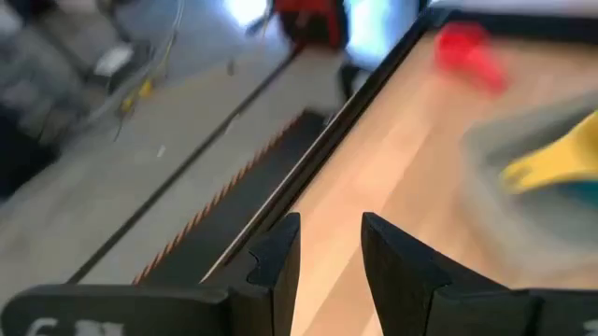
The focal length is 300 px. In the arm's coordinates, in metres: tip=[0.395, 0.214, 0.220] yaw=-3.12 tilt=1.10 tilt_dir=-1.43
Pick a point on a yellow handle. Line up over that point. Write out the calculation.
Yellow handle: pixel (551, 160)
Going straight down, the gripper lands: below the picture
Error right in the picture: about 0.189 m
Error up in the picture: about 0.133 m
Picture right, in the arm's axes = (cos(yaw), sin(yaw)) = (cos(-3.12), sin(-3.12)) = (-1.000, -0.022)
Picture up, in the arm's axes = (-sin(yaw), cos(yaw)) = (0.022, -1.000)
Move = error right * picture right + error up * picture up = 0.189 * (-1.000, -0.022) + 0.133 * (0.022, -1.000) = (-0.186, -0.137) m
Target = tip + move = (0.395, 0.214) + (-0.186, -0.137) = (0.209, 0.077) m
Length of the move = sqrt((-0.186)^2 + (-0.137)^2) = 0.231 m
Lined up before moving (within 0.02 m)? 0.231 >= 0.02, so no
